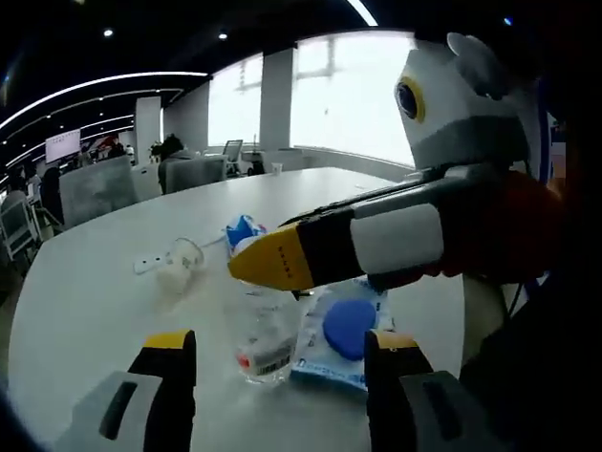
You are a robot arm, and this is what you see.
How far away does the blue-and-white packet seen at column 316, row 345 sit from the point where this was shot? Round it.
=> 23 centimetres
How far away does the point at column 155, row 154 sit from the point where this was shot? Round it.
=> 265 centimetres
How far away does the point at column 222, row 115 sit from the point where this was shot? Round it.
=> 401 centimetres
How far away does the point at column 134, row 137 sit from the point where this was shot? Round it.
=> 393 centimetres
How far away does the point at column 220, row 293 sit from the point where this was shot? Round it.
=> 31 centimetres
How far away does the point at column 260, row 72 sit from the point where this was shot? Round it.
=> 303 centimetres
